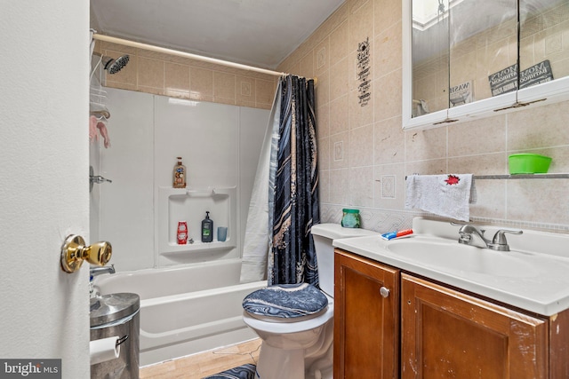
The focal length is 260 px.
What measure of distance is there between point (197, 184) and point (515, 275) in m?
2.24

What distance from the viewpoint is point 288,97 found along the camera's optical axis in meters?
1.94

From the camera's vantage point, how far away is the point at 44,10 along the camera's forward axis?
0.36 metres

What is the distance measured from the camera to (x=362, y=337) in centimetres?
94

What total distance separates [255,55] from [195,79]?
2.06ft

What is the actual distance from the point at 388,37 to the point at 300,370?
1.84 meters

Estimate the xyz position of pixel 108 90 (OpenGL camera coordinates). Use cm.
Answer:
(-143, 80, -209)

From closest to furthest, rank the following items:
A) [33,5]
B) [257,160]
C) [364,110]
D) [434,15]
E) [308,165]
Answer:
[33,5], [434,15], [364,110], [308,165], [257,160]

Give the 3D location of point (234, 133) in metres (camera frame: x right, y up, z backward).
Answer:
(-0.50, 0.56, -2.55)

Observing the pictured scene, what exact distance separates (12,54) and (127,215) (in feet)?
7.01

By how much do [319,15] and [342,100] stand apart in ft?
2.32

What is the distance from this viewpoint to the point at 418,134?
1.28 meters

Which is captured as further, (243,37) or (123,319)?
(243,37)

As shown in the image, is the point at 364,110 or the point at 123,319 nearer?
the point at 123,319

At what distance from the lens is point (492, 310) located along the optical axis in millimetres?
584

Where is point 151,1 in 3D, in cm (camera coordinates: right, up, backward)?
(-91, 129, -176)

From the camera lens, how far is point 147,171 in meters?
2.22

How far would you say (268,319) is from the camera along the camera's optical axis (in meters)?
1.19

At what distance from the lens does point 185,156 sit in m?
2.36

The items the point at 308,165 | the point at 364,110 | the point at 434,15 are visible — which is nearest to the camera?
the point at 434,15

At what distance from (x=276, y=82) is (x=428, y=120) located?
6.49ft

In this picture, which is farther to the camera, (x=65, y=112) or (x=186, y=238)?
(x=186, y=238)

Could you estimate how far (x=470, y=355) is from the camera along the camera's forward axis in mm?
622
